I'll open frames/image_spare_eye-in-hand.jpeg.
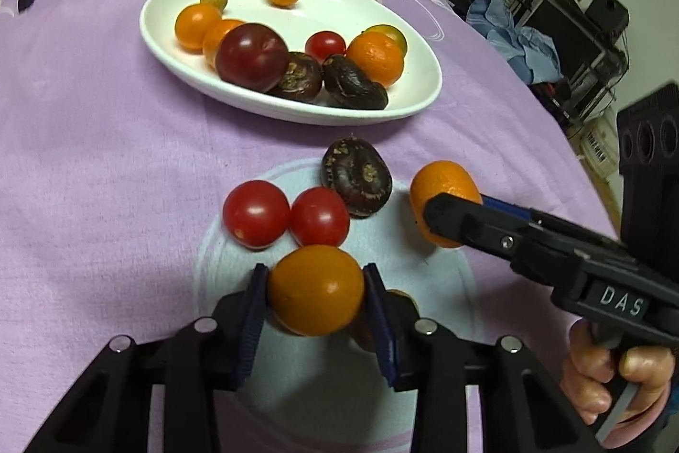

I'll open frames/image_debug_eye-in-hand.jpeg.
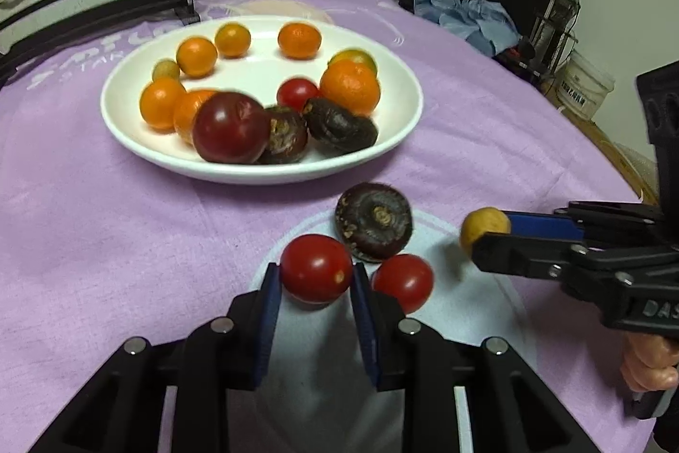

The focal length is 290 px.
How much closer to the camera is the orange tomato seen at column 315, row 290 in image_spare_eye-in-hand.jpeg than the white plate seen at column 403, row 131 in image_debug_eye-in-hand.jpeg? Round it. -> 7 cm
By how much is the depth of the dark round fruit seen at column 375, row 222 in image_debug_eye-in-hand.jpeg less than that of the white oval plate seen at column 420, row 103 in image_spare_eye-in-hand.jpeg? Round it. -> 3 cm
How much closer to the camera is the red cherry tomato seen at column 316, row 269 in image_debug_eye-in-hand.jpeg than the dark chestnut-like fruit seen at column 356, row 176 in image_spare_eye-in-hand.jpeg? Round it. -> 4 cm
